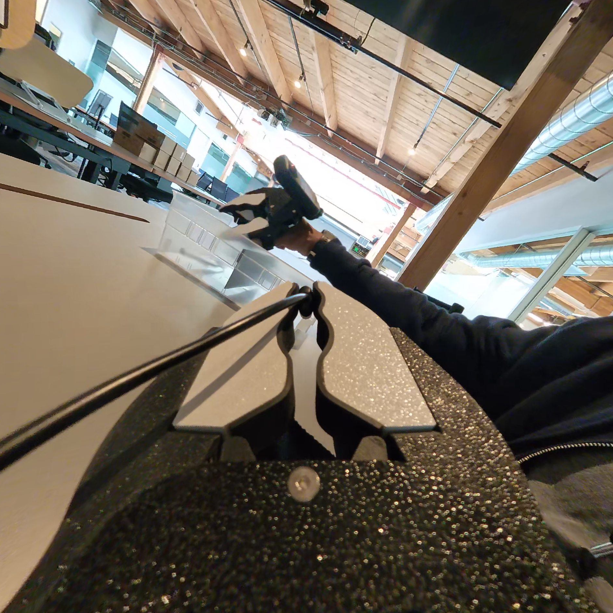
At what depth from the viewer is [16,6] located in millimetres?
312

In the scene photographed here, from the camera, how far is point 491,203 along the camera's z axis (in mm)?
5015

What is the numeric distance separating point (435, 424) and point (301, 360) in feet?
1.044

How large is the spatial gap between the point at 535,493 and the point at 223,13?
7.026m

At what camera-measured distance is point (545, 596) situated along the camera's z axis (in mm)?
37

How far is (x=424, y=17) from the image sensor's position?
1.673 m

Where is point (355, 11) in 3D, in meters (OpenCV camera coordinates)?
(0.570, -3.456, 3.090)

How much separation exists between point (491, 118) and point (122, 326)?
13.756ft

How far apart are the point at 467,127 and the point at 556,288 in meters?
3.116

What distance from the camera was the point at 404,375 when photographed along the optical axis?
0.247 ft

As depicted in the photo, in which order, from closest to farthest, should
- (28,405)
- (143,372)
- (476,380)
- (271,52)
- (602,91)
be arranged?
(143,372) < (28,405) < (476,380) < (602,91) < (271,52)

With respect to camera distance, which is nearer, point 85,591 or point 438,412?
point 85,591

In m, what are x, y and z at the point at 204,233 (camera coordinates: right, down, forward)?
(-0.159, -0.112, 0.406)

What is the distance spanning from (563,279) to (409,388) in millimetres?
6399

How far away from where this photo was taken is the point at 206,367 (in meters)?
0.078

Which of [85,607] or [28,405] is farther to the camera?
[28,405]

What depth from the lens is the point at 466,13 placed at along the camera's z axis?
5.355 feet

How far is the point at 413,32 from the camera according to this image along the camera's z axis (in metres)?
1.695

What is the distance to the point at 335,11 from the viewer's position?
10.555ft

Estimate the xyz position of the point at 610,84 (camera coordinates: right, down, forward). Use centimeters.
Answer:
(183.1, -133.6, 158.5)

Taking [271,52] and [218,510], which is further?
[271,52]

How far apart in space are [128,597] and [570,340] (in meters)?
0.458

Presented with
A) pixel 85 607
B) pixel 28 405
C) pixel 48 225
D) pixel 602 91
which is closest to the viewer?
pixel 85 607
